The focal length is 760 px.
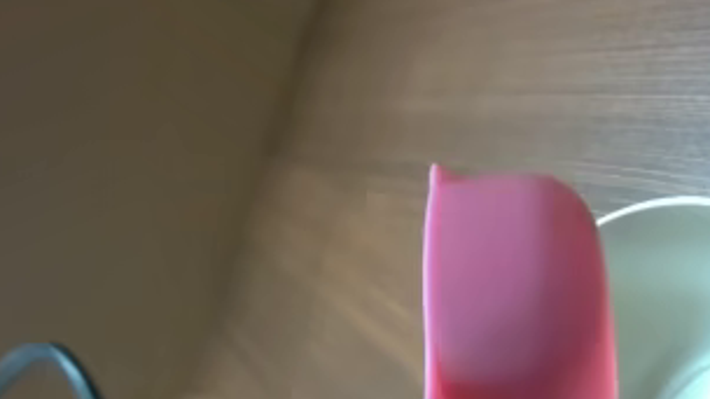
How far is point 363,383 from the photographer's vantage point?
22.45 inches

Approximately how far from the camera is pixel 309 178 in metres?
0.782

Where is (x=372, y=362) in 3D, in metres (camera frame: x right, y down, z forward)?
(0.014, 0.123, 0.565)

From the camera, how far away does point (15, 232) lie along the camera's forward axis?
833mm

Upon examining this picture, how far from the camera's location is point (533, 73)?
1.618 ft

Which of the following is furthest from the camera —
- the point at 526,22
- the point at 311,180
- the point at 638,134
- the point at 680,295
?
the point at 311,180

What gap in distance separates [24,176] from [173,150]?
6.03 inches

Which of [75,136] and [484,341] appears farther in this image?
[75,136]

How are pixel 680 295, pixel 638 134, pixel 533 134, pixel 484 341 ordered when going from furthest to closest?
pixel 533 134, pixel 638 134, pixel 680 295, pixel 484 341

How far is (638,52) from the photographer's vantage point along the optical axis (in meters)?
0.410

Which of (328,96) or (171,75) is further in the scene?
(171,75)

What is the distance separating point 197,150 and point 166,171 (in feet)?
0.135

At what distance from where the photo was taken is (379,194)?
0.638m

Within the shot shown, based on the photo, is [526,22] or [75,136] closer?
[526,22]

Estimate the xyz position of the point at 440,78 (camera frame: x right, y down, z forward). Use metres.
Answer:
(0.068, -0.094, 0.601)

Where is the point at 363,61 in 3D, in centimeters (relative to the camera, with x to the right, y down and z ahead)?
(1.0, -13.1, 75.2)

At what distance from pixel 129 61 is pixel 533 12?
0.494 meters

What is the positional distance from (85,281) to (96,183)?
10.9 cm

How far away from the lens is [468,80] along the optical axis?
564 mm

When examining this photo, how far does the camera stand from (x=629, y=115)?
40.1 centimetres

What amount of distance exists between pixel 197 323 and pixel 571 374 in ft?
2.731

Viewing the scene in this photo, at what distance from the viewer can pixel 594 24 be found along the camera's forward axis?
452 mm

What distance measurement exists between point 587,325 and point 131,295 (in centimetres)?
81.7
